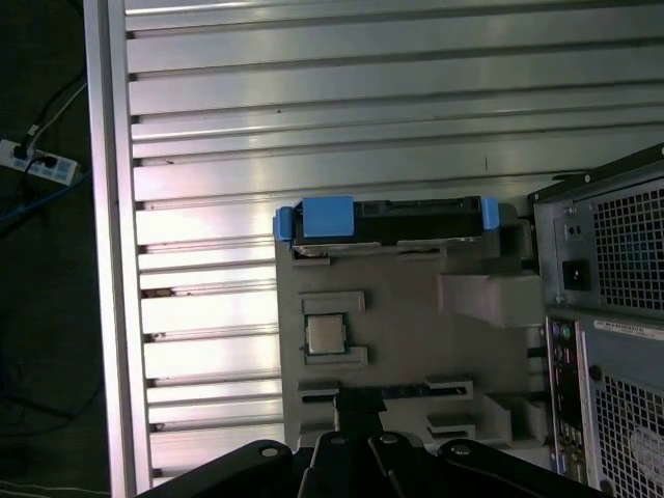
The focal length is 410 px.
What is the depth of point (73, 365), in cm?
117.7
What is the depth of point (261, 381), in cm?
36.7
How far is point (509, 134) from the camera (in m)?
0.38
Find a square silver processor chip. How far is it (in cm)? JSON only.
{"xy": [326, 331], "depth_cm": 35.2}
